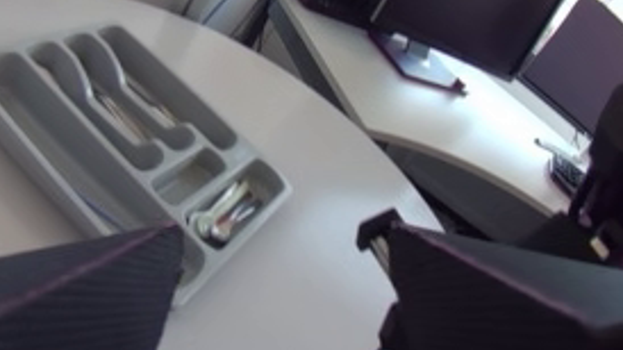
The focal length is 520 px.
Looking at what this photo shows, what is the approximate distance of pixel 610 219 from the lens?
7.17 inches

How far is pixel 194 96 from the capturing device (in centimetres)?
68.6

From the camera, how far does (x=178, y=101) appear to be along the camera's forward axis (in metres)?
0.696

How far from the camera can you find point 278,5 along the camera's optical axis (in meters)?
1.404

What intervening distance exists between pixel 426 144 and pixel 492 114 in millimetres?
588

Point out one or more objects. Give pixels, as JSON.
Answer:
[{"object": "grey compartmented organizer", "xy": [112, 128]}]

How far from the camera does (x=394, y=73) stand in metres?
1.371

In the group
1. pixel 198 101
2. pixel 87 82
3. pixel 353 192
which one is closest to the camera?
pixel 87 82

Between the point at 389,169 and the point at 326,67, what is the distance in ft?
1.096

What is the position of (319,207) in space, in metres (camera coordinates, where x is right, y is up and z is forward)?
(0.012, -0.048, 0.749)

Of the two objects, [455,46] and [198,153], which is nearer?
[198,153]

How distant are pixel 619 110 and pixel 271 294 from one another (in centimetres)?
46.3

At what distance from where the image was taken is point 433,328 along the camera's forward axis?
0.283 ft

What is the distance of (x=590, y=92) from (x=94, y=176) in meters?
1.627

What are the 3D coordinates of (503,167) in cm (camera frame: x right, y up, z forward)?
(51.4, 1.0, 131.9)

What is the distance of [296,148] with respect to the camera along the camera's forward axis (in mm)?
828

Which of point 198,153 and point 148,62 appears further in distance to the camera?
point 148,62

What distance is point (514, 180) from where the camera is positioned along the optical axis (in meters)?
1.298
